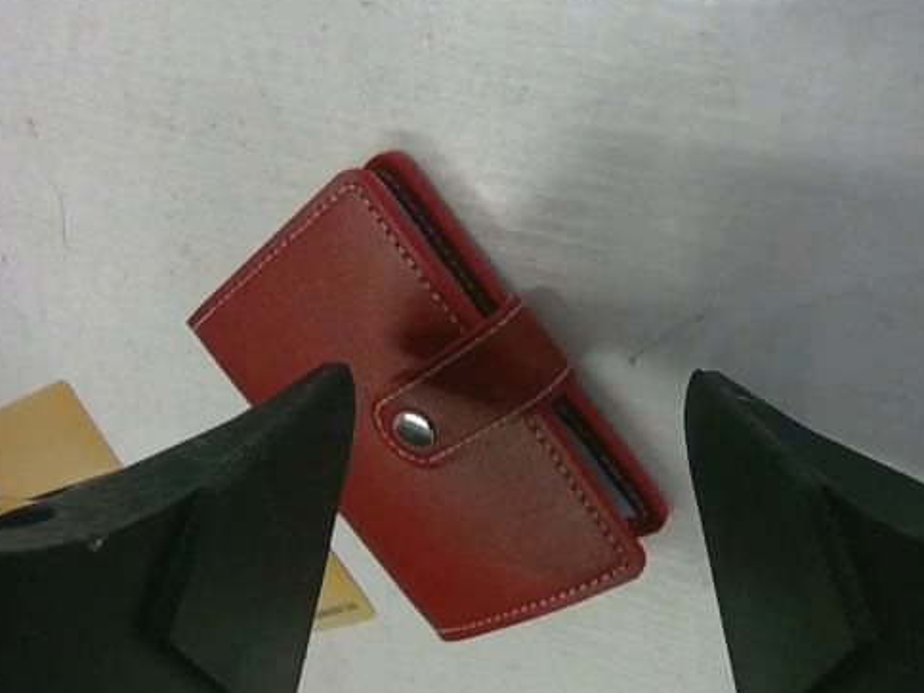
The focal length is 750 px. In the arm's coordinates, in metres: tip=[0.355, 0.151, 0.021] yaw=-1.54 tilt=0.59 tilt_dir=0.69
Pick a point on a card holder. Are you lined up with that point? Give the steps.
Card holder: at (495, 493)
Where the gripper would land: (522, 378)
Error right in the picture ≈ -0.006 m
Error up in the picture ≈ -0.031 m
Picture right, in the arm's axes = (cos(yaw), sin(yaw)) = (cos(-1.54), sin(-1.54)) = (0.031, -1.000)
Picture up, in the arm's axes = (-sin(yaw), cos(yaw)) = (1.000, 0.031)
Move = error right × picture right + error up × picture up = -0.006 × (0.031, -1.000) + (-0.031) × (1.000, 0.031) = (-0.031, 0.005) m
Goal = tip + move = (0.355, 0.151) + (-0.031, 0.005) = (0.324, 0.156) m
Distance to move = √((-0.031)² + 0.005²) = 0.031 m
Lined up (within 0.02 m)? 0.031 ≥ 0.02, so no
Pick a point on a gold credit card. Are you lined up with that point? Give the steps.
Gold credit card: at (37, 445)
Where the gripper would land: (522, 378)
Error right in the picture ≈ -0.198 m
Error up in the picture ≈ -0.083 m
Picture right, in the arm's axes = (cos(yaw), sin(yaw)) = (cos(-1.54), sin(-1.54)) = (0.031, -1.000)
Picture up, in the arm's axes = (-sin(yaw), cos(yaw)) = (1.000, 0.031)
Move = error right × picture right + error up × picture up = -0.198 × (0.031, -1.000) + (-0.083) × (1.000, 0.031) = (-0.089, 0.195) m
Goal = tip + move = (0.355, 0.151) + (-0.089, 0.195) = (0.266, 0.346) m
Distance to move = √((-0.089)² + 0.195²) = 0.214 m
Lined up (within 0.02 m)? 0.214 ≥ 0.02, so no
